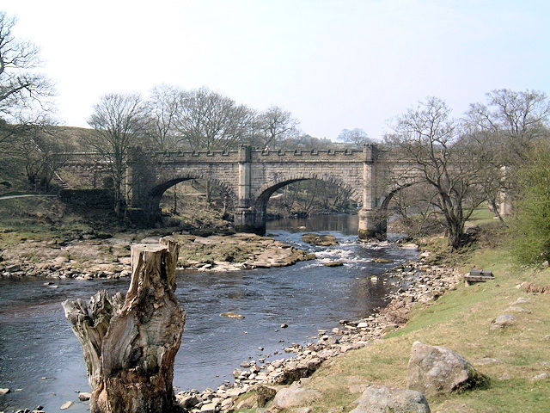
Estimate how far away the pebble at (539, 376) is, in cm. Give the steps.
Edge pixels: (531, 379), (549, 374)
True span ≈ 30.3 cm
Apparent span = √((549 - 531)² + (379 - 374)²) = 19 px
Focal length ≈ 530 px
Distance = focal length × true span / apparent span = 530 × 30.3 / 19 = 845.2 cm
